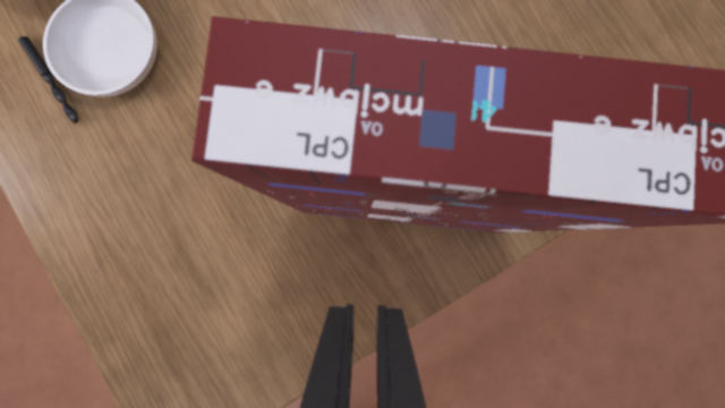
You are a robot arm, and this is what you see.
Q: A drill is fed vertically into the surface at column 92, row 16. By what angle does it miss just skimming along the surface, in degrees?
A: Around 88°.
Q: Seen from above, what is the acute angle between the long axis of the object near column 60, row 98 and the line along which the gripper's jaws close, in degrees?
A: Around 54°.
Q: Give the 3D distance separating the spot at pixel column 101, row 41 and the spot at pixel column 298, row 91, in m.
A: Around 0.313 m.
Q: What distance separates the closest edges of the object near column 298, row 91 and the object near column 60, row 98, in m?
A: Around 0.186 m.
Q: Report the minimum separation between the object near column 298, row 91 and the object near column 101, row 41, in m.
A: Around 0.145 m.
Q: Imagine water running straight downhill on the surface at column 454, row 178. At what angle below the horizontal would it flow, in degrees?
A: Around 1°.
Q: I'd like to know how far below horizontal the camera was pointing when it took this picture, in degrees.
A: Around 85°.
